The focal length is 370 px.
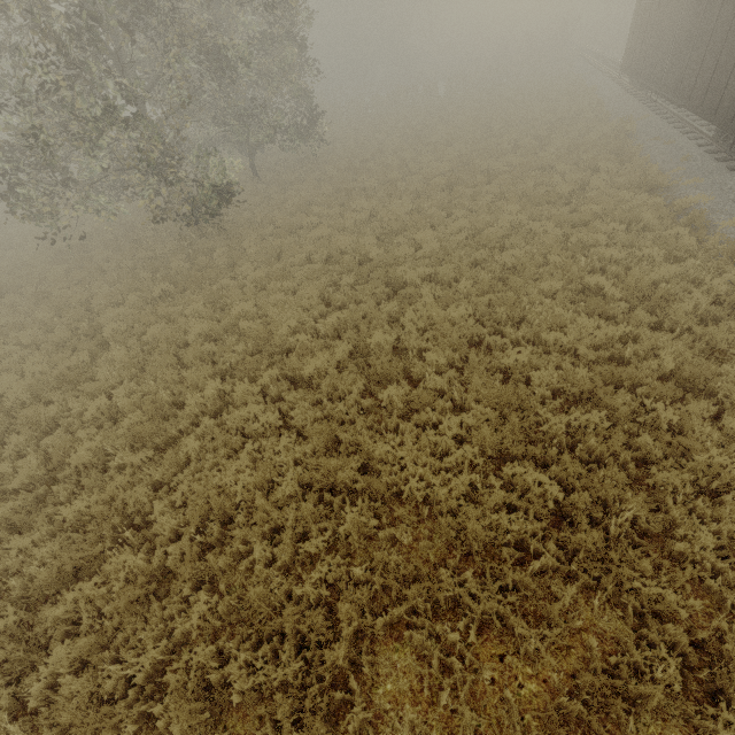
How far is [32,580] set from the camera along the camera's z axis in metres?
5.78

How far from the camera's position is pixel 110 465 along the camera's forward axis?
7082mm

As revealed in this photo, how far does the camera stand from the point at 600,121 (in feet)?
66.4

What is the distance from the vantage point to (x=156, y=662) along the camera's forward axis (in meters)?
4.61

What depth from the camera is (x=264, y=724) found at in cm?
409

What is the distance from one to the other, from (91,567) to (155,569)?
3.64 feet

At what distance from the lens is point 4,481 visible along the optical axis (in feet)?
24.1

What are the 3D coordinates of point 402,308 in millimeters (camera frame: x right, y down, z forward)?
(916, -1547, 9609)

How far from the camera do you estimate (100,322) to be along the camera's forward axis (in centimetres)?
1159

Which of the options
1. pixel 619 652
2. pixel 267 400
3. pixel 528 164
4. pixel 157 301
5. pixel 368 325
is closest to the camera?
pixel 619 652

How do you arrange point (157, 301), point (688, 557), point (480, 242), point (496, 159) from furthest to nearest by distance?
point (496, 159) → point (157, 301) → point (480, 242) → point (688, 557)

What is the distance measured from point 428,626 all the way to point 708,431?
199 inches

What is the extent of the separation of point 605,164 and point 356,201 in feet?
32.5

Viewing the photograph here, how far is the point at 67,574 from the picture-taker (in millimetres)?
5332

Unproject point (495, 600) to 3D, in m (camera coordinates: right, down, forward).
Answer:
(1.53, 2.78, 4.39)

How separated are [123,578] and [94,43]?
1449 cm

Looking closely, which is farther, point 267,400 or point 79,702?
point 267,400

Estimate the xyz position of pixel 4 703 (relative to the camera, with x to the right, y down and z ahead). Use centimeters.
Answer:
(-427, 395, 432)

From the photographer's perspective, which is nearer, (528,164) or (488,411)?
(488,411)

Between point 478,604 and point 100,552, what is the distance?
5.74 meters

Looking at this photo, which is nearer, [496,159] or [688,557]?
[688,557]

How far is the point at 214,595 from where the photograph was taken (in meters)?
5.12

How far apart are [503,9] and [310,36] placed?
109 ft
